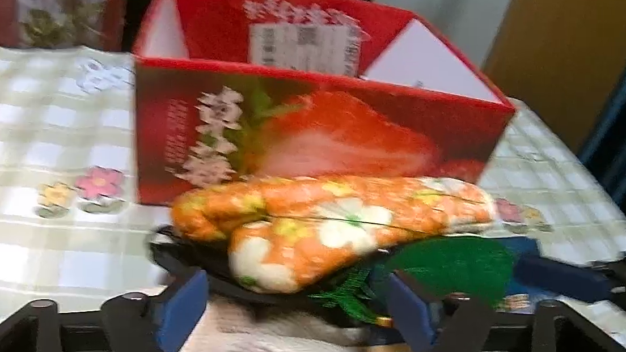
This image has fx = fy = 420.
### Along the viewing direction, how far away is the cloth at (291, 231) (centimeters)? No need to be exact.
22 cm

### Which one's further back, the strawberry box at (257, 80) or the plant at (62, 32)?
the plant

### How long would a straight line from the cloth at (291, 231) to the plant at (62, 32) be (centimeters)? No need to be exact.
79 cm

